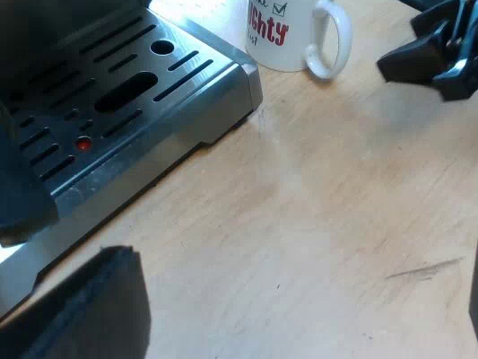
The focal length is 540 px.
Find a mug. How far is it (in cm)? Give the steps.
Position in the image: (291, 6)
Endpoints: (248, 6), (346, 12)
Span in pixels = √((346 - 248)² + (12 - 6)²) = 98 px
Real span ≈ 9.2 cm
Depth = focal length × real span / span in pixels = 540 × 9.2 / 98 = 50.7 cm
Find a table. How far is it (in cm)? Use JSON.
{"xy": [359, 200], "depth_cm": 44.5}
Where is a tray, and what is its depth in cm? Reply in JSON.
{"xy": [134, 101], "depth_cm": 40.1}
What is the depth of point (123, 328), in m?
0.105
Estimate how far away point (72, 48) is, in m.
0.426
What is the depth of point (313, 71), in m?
0.521
